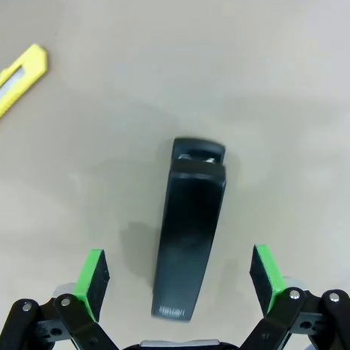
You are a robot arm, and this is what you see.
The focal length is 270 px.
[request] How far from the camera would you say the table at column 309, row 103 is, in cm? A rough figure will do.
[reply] 16
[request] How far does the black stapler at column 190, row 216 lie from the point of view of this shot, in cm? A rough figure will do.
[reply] 13
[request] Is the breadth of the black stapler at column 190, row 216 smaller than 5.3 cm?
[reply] Yes.
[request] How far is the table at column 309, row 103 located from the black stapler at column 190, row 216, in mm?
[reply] 110
